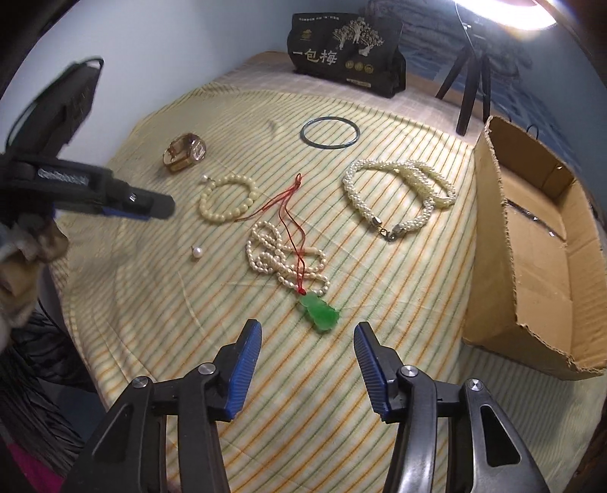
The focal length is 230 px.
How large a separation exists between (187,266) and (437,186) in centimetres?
25.2

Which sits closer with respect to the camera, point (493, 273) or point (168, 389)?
point (168, 389)

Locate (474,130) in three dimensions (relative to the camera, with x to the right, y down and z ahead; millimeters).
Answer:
(275, -215, 256)

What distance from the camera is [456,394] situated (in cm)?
6.4

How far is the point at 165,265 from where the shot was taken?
19.1 cm

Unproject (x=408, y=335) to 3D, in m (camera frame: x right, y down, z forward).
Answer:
(0.071, 0.049, 0.144)

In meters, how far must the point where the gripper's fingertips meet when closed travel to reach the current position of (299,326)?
0.03

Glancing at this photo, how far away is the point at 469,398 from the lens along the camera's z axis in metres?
0.06

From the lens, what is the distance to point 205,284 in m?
0.18

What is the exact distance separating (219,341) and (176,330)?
0.04 metres

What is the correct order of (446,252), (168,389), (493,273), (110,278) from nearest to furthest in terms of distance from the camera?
(168,389)
(493,273)
(446,252)
(110,278)

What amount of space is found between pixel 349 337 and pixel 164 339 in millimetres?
147

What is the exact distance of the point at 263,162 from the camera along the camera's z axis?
234 mm

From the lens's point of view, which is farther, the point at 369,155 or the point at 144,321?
the point at 369,155

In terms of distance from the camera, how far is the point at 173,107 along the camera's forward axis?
0.35 metres

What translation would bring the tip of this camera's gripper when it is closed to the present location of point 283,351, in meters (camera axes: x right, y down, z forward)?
(-0.016, 0.023, 0.021)

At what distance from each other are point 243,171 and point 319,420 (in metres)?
0.24

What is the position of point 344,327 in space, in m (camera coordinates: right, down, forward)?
(0.027, 0.043, 0.153)

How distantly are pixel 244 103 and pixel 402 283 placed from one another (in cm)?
35.7

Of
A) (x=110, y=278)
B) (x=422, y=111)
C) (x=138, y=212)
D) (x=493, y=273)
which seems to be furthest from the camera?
(x=422, y=111)

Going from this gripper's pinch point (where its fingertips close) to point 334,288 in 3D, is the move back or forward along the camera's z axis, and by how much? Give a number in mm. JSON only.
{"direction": "forward", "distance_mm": 37}

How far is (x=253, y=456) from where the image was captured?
4.63 inches

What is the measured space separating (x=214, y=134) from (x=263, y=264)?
225 mm

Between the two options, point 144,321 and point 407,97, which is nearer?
point 144,321

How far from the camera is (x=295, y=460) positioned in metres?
0.12

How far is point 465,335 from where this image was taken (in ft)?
0.43

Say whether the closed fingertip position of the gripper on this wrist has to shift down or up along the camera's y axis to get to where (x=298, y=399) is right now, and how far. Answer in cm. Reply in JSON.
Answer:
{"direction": "down", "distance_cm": 5.2}
